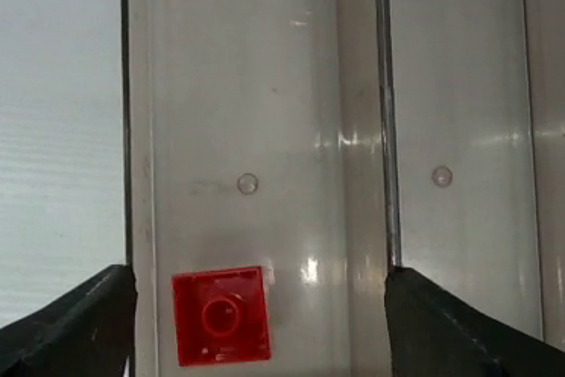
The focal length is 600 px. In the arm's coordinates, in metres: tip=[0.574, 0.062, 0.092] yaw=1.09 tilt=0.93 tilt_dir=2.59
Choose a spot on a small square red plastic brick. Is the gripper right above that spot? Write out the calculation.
Small square red plastic brick: pixel (220, 304)
Going straight down, the gripper lands at: (243, 268)
Error right in the image: about -0.008 m
Error up in the image: about -0.013 m
Image right, in the arm's axes = (cos(yaw), sin(yaw)) = (cos(1.09), sin(1.09)) = (0.462, 0.887)
Image up, in the arm's axes = (-sin(yaw), cos(yaw)) = (-0.887, 0.462)
Move = error right * image right + error up * image up = -0.008 * (0.462, 0.887) + (-0.013) * (-0.887, 0.462) = (0.008, -0.013) m
Target = tip + move = (0.574, 0.062) + (0.008, -0.013) = (0.582, 0.049) m
Distance to move = sqrt(0.008^2 + (-0.013)^2) = 0.015 m
Lined up (within 0.02 m)? 0.015 < 0.02, so yes
